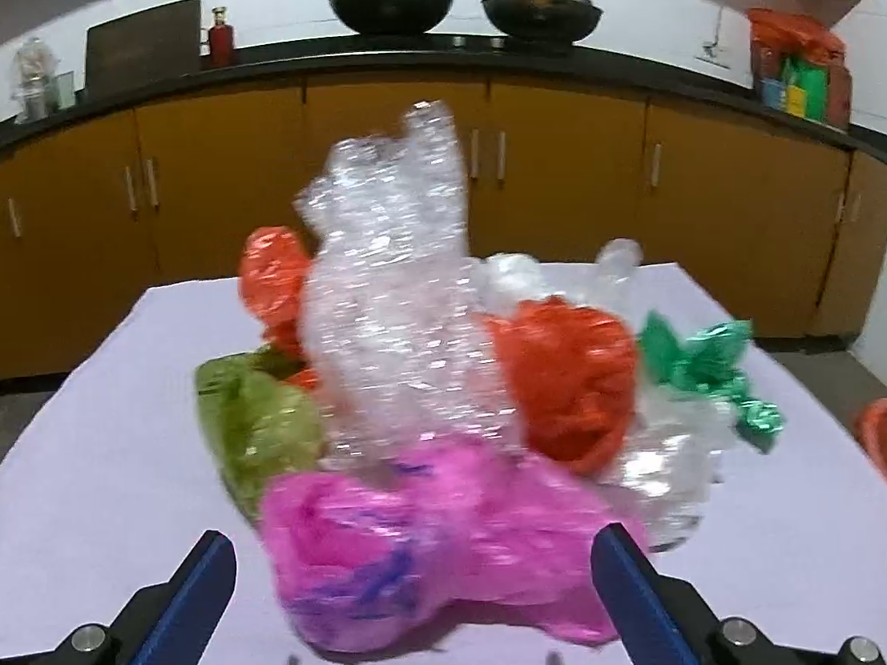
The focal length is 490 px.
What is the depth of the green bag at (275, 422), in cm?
22.6
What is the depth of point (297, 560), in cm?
15.8
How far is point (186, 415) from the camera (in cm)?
29.4
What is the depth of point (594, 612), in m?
0.166
